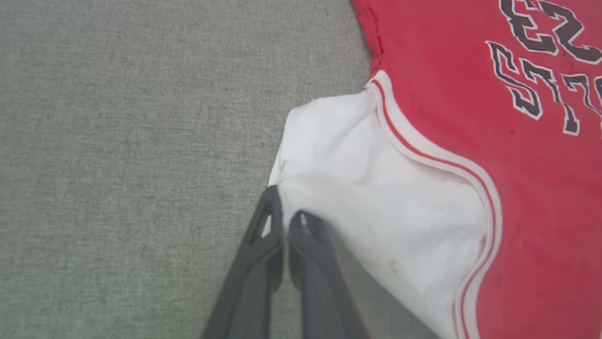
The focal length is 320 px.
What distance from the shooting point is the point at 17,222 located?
0.131 metres

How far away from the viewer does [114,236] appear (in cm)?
13.6

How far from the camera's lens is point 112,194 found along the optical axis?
0.143 metres

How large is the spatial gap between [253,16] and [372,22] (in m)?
0.081

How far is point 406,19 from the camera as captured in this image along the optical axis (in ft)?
0.763

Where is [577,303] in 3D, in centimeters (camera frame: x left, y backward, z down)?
(-13.2, -14.7, 6.4)

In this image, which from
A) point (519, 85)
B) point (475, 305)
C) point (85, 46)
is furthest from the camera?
point (519, 85)

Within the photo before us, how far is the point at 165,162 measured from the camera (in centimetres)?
15.4

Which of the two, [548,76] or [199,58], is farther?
[548,76]

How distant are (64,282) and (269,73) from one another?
0.143 m

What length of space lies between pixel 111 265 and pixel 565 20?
402 millimetres

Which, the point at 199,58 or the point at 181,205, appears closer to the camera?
the point at 181,205

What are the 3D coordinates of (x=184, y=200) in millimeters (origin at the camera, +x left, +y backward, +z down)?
(54, -148, 14)

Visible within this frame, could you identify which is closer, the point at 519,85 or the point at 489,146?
the point at 489,146

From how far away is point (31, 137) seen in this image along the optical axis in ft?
0.481

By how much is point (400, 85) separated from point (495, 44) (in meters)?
0.113

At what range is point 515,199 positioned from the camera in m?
0.168

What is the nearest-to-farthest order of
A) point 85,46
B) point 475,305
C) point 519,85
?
point 475,305, point 85,46, point 519,85

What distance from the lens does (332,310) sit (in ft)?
0.207

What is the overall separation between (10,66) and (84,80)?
40 millimetres

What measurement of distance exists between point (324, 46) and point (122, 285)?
6.85 inches

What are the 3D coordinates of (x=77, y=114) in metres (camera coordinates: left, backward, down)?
(0.111, -0.156, -0.028)

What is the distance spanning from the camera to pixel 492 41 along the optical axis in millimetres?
245
